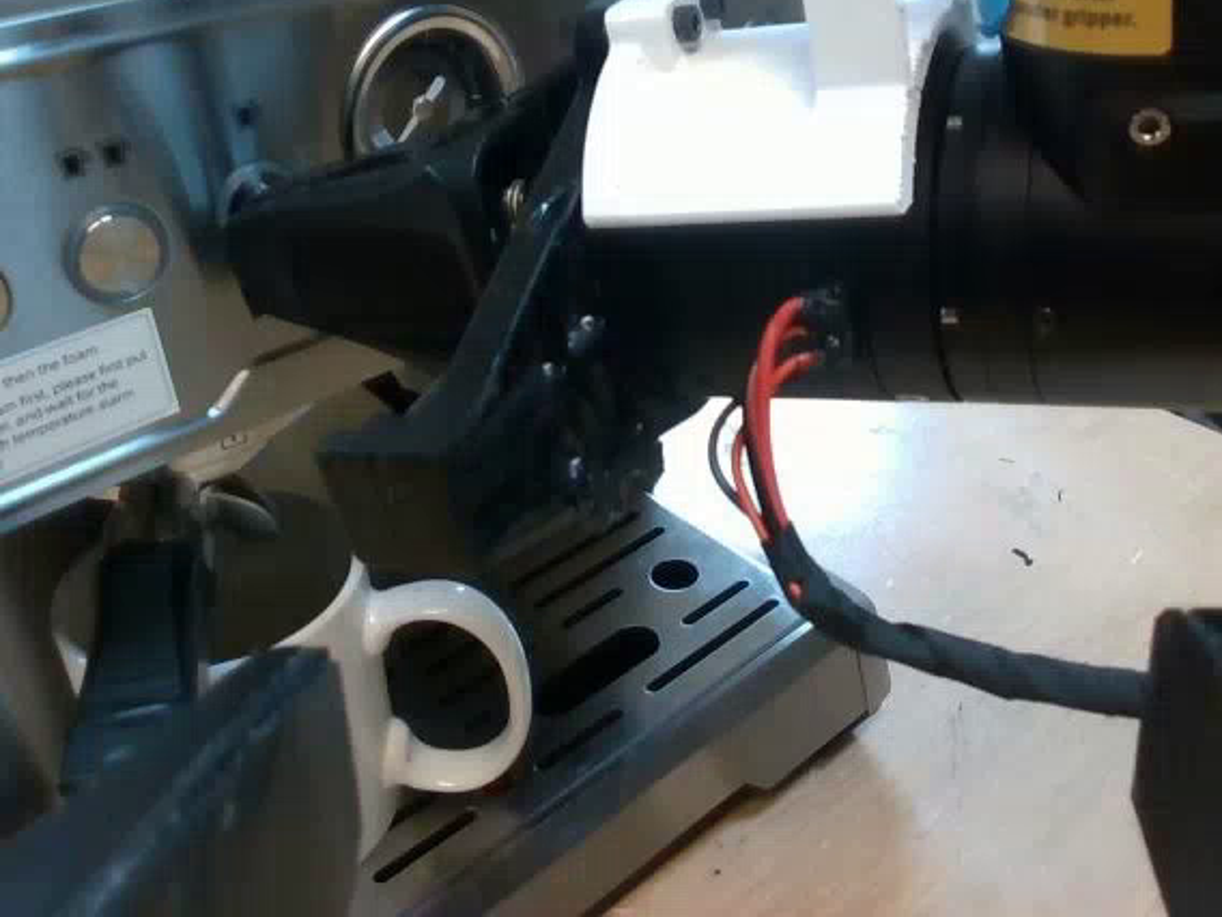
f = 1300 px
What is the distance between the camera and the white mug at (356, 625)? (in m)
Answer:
approx. 0.358 meters
